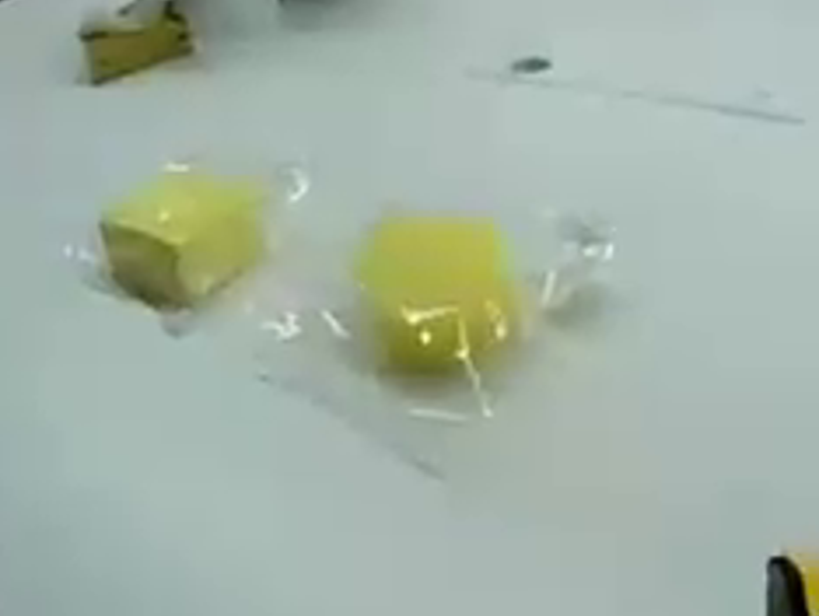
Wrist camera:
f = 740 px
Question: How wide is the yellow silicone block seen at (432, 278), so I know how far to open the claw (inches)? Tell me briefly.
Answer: Around 2.6 inches, I'd say.

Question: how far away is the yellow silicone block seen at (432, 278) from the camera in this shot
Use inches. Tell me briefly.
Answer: Roughly 13.0 inches.

